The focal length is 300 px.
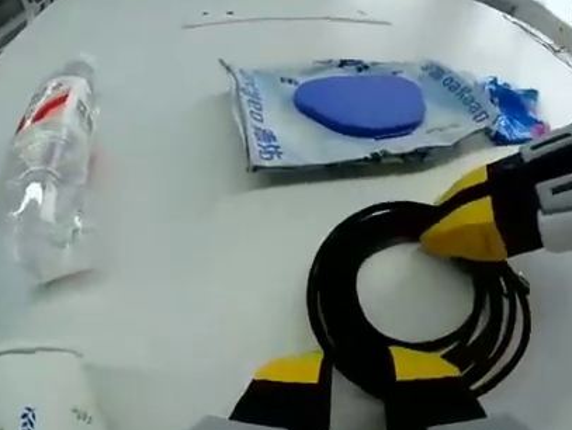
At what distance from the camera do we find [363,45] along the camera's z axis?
0.293 meters

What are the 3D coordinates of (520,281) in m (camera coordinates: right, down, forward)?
(0.132, 0.039, 0.127)

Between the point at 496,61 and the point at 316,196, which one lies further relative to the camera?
the point at 496,61

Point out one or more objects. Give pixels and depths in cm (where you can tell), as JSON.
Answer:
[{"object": "small blue packet", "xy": [512, 111], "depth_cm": 24.9}, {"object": "wet wipes pack", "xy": [350, 118], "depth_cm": 19.2}, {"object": "coiled black cable", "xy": [413, 308]}, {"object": "round white table", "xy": [182, 252], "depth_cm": 14.5}, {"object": "clear water bottle", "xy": [48, 181]}]

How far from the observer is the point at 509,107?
0.813 feet

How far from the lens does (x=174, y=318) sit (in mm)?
127

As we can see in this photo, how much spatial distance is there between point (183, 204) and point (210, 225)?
0.071 ft

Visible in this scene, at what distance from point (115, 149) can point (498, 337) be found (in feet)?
0.857

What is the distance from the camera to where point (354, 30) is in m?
0.319

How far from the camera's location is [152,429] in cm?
9.7

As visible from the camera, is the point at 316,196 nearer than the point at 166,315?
No

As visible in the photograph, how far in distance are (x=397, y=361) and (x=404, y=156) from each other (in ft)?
0.452

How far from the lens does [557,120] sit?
0.295m

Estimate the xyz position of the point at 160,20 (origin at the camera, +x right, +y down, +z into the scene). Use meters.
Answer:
(-0.183, -0.250, 0.306)

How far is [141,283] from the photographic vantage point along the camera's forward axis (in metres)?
0.134

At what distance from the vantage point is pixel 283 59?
0.252 m

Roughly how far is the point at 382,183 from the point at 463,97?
126 millimetres

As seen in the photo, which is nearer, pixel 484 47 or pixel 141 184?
pixel 141 184
